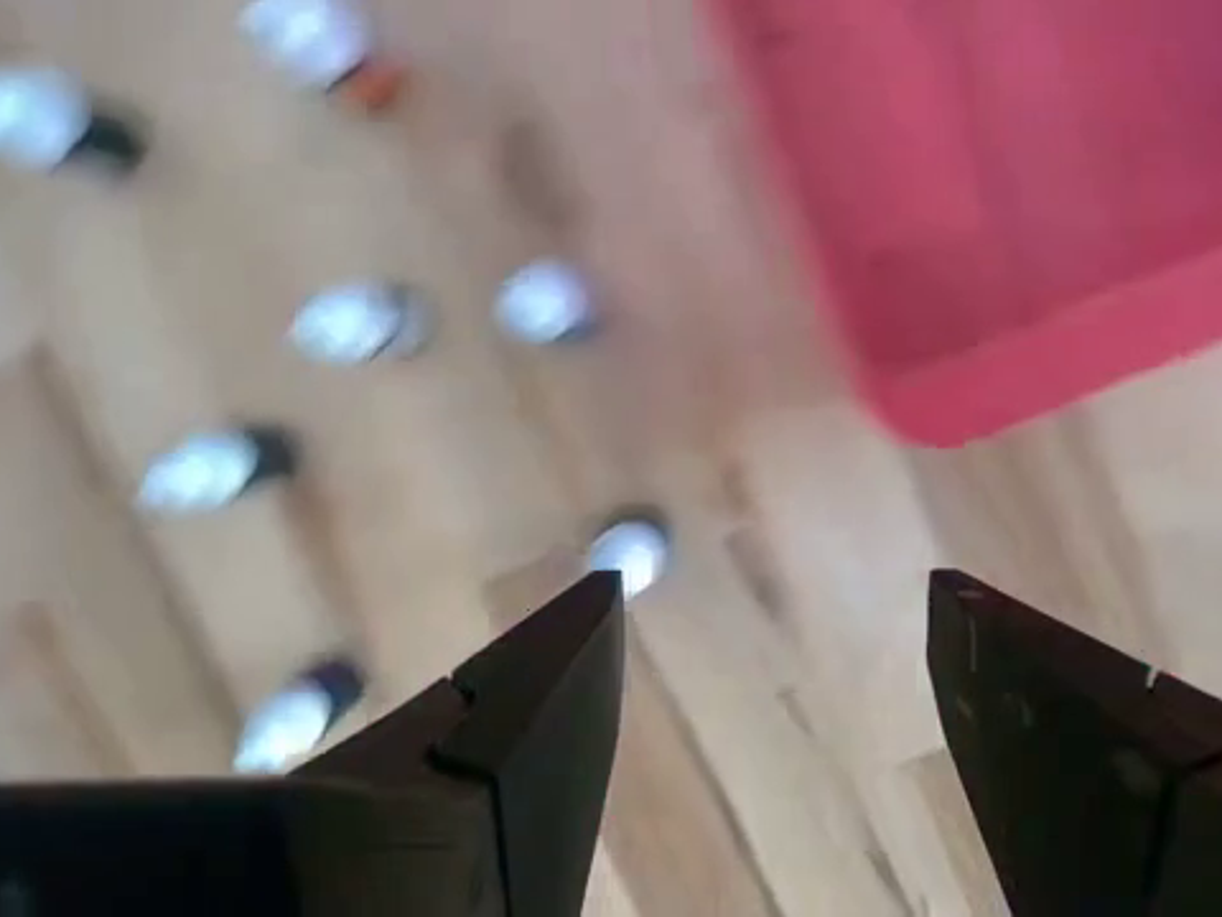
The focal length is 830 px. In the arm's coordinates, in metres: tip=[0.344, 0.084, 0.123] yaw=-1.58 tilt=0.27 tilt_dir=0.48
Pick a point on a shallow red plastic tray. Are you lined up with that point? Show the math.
Shallow red plastic tray: at (1080, 202)
Going straight down, the gripper lands at: (797, 472)
Offset right in the picture ≈ 0.073 m
Offset up in the picture ≈ 0.075 m
Picture right, in the arm's axes = (cos(yaw), sin(yaw)) = (cos(-1.58), sin(-1.58)) = (-0.009, -1.000)
Picture up, in the arm's axes = (-sin(yaw), cos(yaw)) = (1.000, -0.009)
Move = offset right * picture right + offset up * picture up = 0.073 * (-0.009, -1.000) + 0.075 * (1.000, -0.009) = (0.074, -0.074) m
Target = tip + move = (0.344, 0.084) + (0.074, -0.074) = (0.418, 0.010) m
Distance to move = sqrt(0.074^2 + (-0.074)^2) = 0.105 m
Lined up (within 0.02 m)? 0.105 >= 0.02, so no
